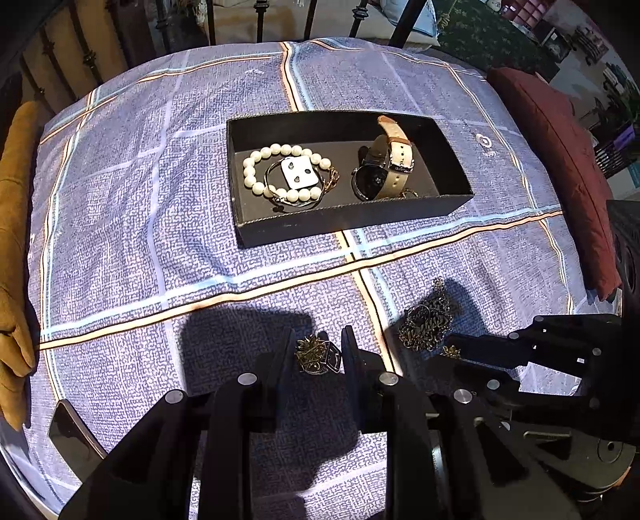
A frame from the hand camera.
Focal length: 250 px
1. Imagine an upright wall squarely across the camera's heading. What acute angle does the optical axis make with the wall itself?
approx. 23 deg
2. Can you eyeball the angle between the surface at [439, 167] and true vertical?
approx. 1 deg
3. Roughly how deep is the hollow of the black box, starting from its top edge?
approx. 42 millimetres
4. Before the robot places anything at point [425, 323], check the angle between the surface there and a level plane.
approx. 11 deg
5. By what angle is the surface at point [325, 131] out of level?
approx. 85 deg
